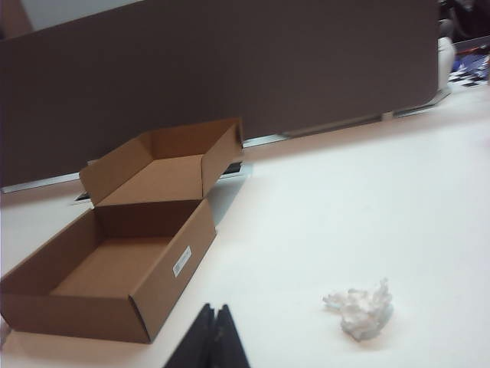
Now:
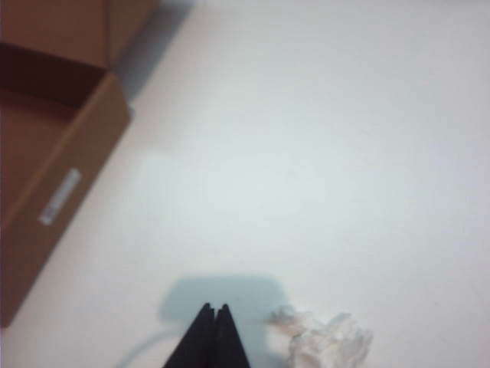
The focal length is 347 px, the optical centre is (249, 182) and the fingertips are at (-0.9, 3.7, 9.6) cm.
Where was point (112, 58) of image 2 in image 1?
[205, 193]
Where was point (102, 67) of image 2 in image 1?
[199, 199]
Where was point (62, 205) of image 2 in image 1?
[183, 269]
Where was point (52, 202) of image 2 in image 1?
[179, 263]
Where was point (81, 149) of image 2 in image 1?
[192, 237]
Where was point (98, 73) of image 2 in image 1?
[197, 201]
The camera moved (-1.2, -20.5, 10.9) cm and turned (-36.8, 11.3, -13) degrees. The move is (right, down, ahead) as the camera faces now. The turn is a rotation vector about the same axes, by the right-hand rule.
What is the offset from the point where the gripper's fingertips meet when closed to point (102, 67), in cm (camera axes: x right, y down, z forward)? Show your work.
Match in image 1: (199, 199)
Lens distortion: small
Without the rotation = (199, 199) rotated by (36.8, -11.3, 13) degrees = (132, -84)
Parallax in y = -84 - 67 = -151 px
Pixels from centre = -84 - 182 = -266 px
Depth = (focal length * move down - pixels from centre * move ahead) / parallax = (347 * (-20.5) - (-266) * 10.9) / (-151) = (-7113.5 - (-2899.4)) / (-151) = -4214.1 / (-151) = 27.9 cm
Right of the camera = (x - centre x) * depth / focal length = (102 - 249) * 27.9 / 347 = -11.8 cm
Down from the camera = (y - centre y) * depth / focal length = (67 - 182) * 27.9 / 347 = -9.2 cm
From the fingertips = (right, down, depth) - fingertips = (-11.8, -9.2, 27.9) - (-0.9, 3.7, 9.6) = (-10.9, -12.9, 18.3) cm
Between the fingers? no
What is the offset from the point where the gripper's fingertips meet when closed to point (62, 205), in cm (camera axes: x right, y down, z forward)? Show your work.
Match in image 1: (183, 269)
Lens distortion: small
Without the rotation = (183, 269) rotated by (36.8, -11.3, 13) degrees = (107, 6)
Parallax in y = 6 - 205 = -199 px
Pixels from centre = 6 - 182 = -176 px
Depth = (focal length * move down - pixels from centre * move ahead) / parallax = (347 * (-20.5) - (-176) * 10.9) / (-199) = (-7113.5 - (-1918.4)) / (-199) = -5195.1 / (-199) = 26.1 cm
Right of the camera ~ -13.9 cm
Down from the camera ~ 1.7 cm
From the fingertips = (right, down, depth) - fingertips = (-13.9, 1.7, 26.1) - (-0.9, 3.7, 9.6) = (-13.0, -2.0, 16.5) cm
Between the fingers? no
